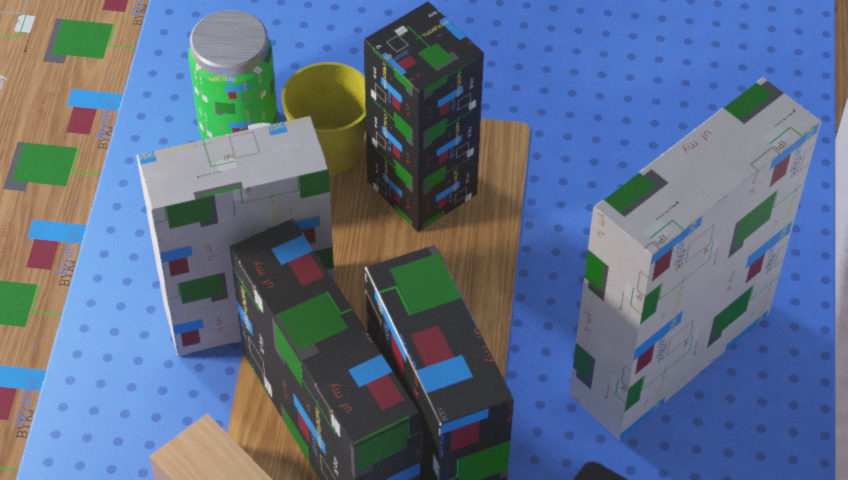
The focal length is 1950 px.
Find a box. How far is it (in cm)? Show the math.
Location: (689, 255)
Edges: (575, 349), (813, 149)
Span in the image = sqrt((813 - 575)^2 + (349 - 149)^2) = 311 px
Physical span ≈ 26.1 cm
Distance from the camera = focal length * physical span / span in the image = 1950 * 26.1 / 311 = 163.6 cm
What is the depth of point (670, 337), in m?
1.620
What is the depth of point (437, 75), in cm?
166.8
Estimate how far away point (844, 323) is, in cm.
218.4
